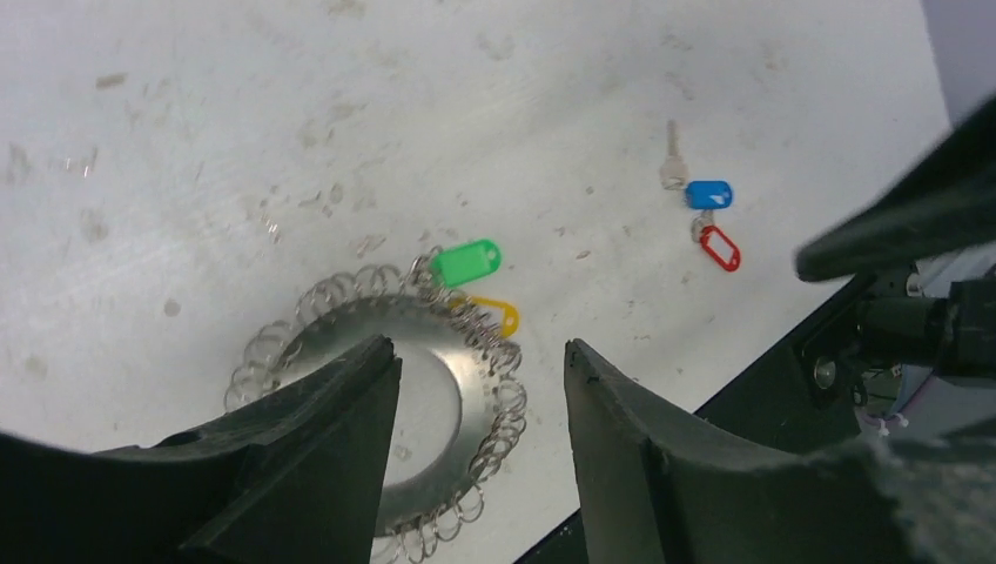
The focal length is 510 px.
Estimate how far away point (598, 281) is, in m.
0.358
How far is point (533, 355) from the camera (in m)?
0.336
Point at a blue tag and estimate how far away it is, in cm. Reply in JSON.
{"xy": [707, 193], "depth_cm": 39.2}
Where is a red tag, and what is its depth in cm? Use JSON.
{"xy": [720, 249], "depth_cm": 40.5}
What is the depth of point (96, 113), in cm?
23.5
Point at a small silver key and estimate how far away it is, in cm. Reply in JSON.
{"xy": [672, 169], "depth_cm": 38.5}
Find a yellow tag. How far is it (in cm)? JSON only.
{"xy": [510, 314], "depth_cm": 32.8}
